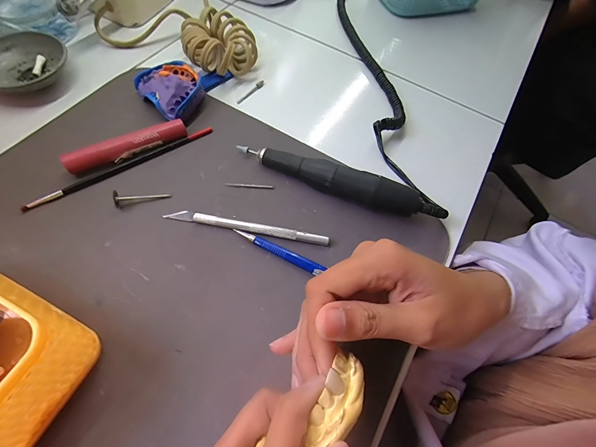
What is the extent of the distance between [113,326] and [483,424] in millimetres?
307

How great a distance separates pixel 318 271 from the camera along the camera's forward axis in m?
0.226

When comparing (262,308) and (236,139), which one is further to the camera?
(236,139)

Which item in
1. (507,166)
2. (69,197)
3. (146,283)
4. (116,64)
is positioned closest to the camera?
(146,283)

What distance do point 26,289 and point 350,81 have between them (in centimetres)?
39.5

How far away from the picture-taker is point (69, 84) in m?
0.323

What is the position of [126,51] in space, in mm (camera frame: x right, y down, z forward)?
(-209, -210, 350)

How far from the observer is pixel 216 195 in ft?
0.856

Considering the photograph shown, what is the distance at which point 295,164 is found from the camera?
257mm

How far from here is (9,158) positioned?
0.272m

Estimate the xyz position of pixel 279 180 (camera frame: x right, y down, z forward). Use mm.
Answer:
(-17, -41, 272)

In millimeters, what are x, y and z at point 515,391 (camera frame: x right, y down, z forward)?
(168, 129, 221)

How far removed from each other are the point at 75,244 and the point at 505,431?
14.03 inches

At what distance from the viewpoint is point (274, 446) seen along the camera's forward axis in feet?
0.371

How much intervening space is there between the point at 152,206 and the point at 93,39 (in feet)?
0.851

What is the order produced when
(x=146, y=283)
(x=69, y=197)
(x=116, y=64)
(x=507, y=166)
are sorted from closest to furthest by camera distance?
(x=146, y=283), (x=69, y=197), (x=116, y=64), (x=507, y=166)

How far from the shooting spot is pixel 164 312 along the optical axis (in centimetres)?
21.1

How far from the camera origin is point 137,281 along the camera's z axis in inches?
8.65

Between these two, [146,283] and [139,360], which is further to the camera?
[146,283]

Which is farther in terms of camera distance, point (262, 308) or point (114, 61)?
point (114, 61)

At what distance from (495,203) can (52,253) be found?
151.3 cm

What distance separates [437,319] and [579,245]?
0.211 metres

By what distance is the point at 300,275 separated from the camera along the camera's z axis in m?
0.229
